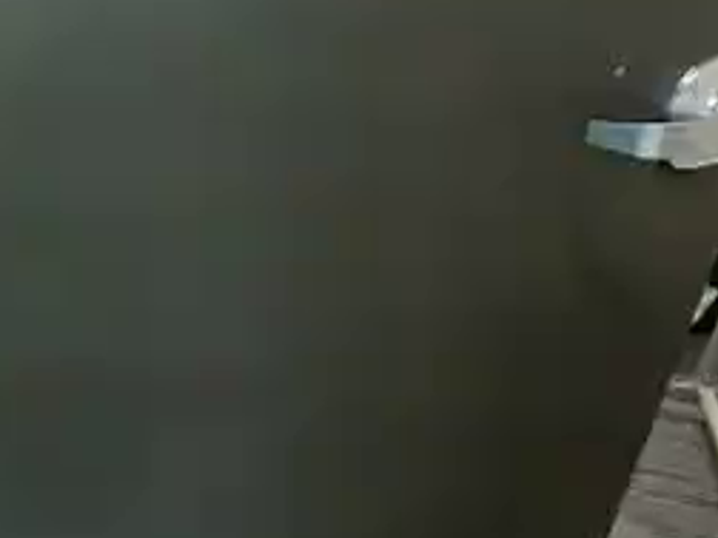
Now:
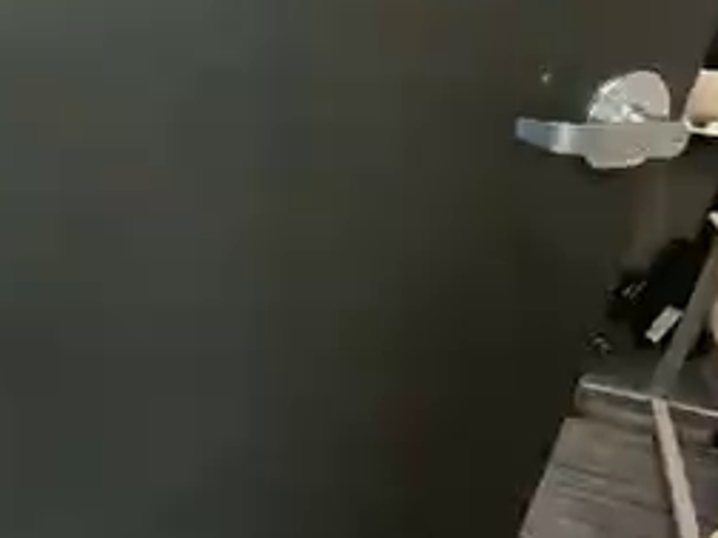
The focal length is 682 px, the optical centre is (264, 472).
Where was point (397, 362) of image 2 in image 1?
[457, 402]
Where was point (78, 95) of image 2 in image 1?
[82, 140]
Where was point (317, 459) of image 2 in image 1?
[371, 512]
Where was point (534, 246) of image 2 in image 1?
[607, 260]
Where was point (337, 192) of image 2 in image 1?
[385, 221]
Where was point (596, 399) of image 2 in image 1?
hidden
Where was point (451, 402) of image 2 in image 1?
[517, 438]
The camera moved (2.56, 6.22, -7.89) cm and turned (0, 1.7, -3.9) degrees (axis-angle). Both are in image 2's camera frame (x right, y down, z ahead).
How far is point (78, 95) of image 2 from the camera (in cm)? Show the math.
Same point in image 1: (82, 140)
Lens distortion: small
With the camera's turn undone = (82, 140) rotated by (0, -1.7, 3.9) degrees = (83, 125)
Parallax in y = 125 - 95 = 30 px
Pixels from centre = 125 - 472 = -347 px
Depth = (focal length * move down - pixels from centre * move ahead) / parallax = (682 * 6.22 - (-347) * (-7.89)) / 30 = (4242.04 - 2737.83) / 30 = 1504.21 / 30 = 50.1 cm
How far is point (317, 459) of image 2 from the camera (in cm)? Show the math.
Same point in image 1: (371, 512)
Lens distortion: small
With the camera's turn undone = (371, 512) rotated by (0, -1.7, 3.9) degrees = (347, 518)
Parallax in y = 518 - 459 = 59 px
Pixels from centre = 518 - 472 = 46 px
Depth = (focal length * move down - pixels from centre * move ahead) / parallax = (682 * 6.22 - 46 * (-7.89)) / 59 = (4242.04 - (-362.94)) / 59 = 4604.98 / 59 = 78.1 cm
